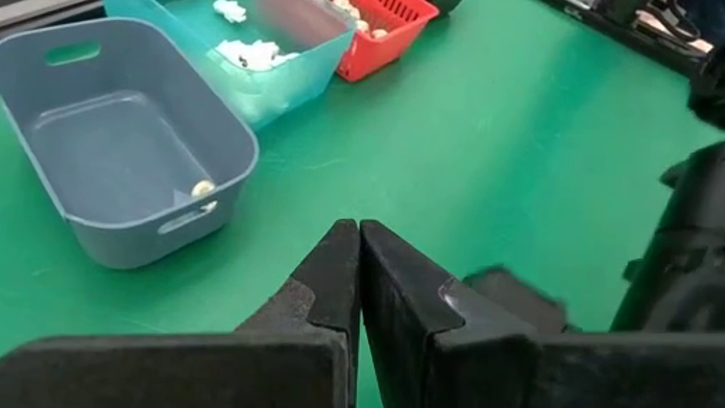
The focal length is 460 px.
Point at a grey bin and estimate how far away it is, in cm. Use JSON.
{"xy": [129, 129], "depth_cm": 30.9}
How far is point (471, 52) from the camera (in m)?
0.52
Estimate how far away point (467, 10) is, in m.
0.58
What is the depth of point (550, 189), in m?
0.39
